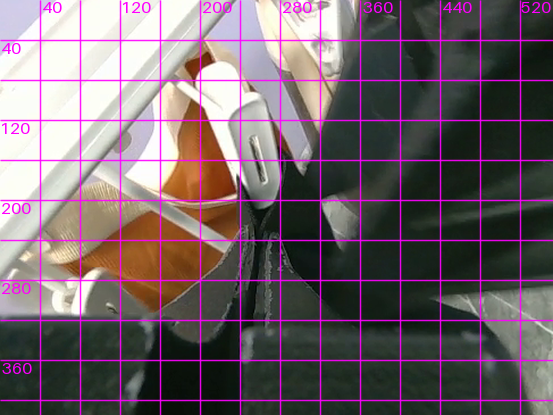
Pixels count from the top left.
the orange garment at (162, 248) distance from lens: 279 millimeters
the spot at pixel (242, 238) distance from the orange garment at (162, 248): 157 millimeters
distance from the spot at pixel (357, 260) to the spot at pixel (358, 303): 15 millimeters
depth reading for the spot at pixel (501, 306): 479 millimeters
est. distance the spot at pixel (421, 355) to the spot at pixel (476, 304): 515 millimeters
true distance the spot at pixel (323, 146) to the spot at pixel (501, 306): 407 millimeters
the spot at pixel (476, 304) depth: 493 millimeters
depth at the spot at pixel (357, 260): 115 millimeters
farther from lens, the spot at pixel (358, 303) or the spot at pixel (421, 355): The spot at pixel (358, 303)
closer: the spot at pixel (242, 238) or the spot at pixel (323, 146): The spot at pixel (242, 238)
